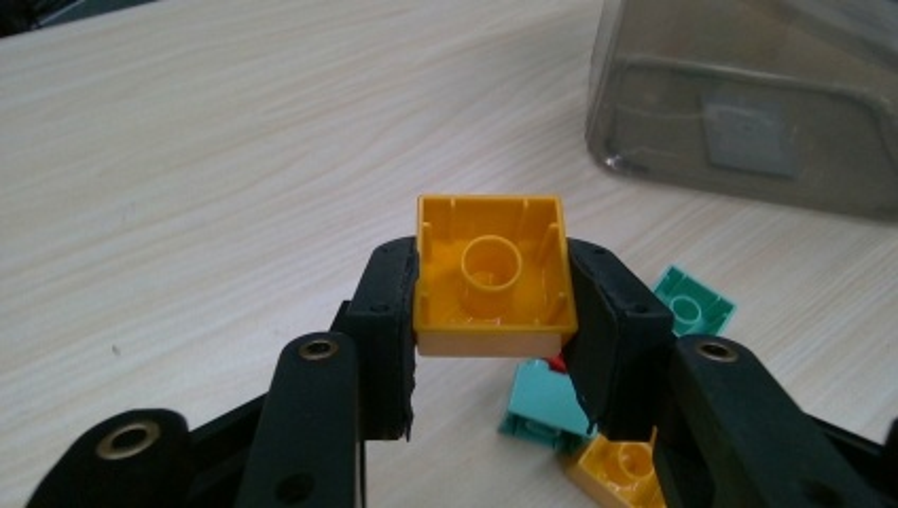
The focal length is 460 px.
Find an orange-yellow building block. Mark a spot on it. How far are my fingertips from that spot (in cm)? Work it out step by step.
Where the fingertips would meet: at (488, 284), depth ≈ 11.4 cm
Orange-yellow building block: at (494, 293), depth ≈ 9.4 cm
Ahead = object depth − fingertip depth = 9.4 − 11.4 = -2.0 cm
Right of the fingertips ≈ 0.0 cm
Down from the fingertips ≈ 0.0 cm
Straight-line distance = √(ahead² + right² + down²) = √((-2.0)² + 0.0² + 0.0²) = 2.0 cm
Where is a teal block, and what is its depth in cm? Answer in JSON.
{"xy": [702, 310], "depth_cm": 20.5}
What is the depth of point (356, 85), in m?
0.310
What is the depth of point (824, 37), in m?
0.354
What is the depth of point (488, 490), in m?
0.175
